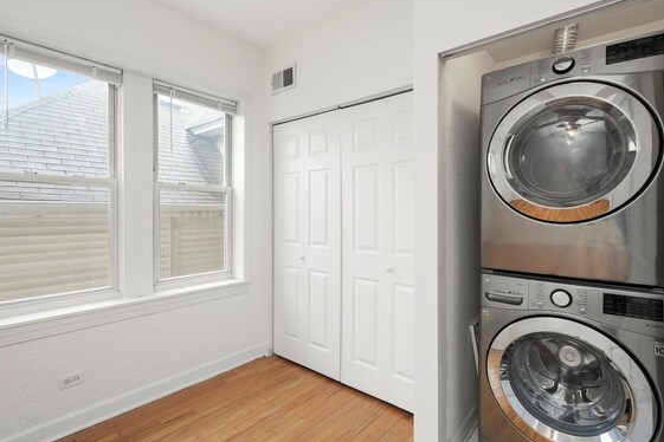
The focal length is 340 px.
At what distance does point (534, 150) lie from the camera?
147 centimetres

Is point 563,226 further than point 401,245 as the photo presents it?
No

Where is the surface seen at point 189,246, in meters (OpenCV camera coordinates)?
(-1.13, 0.20, 2.73)

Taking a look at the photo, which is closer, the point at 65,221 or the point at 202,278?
the point at 65,221

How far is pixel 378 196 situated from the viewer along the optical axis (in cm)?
236

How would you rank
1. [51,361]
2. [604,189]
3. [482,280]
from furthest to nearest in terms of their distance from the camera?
[51,361]
[482,280]
[604,189]

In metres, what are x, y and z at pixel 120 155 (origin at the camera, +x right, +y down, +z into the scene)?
(-1.42, -0.44, 2.29)

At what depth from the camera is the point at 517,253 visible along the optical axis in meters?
1.50

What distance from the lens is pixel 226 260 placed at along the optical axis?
118 inches

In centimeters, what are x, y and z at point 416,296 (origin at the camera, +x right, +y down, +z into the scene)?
(41, 37, 170)

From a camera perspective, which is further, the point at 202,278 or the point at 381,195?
the point at 202,278

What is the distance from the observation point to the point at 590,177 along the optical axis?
1357mm

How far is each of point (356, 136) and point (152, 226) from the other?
62.4 inches

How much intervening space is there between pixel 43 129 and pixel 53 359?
134 centimetres

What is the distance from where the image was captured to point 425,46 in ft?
5.33

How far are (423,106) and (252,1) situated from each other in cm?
152

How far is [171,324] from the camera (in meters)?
2.46

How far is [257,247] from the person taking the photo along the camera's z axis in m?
3.03

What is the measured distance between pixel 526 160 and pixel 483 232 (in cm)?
36

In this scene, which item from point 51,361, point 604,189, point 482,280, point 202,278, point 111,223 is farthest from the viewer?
point 202,278

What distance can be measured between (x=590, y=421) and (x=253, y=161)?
8.77 feet

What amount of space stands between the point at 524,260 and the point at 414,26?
3.96 feet

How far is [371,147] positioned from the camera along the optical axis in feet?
7.79
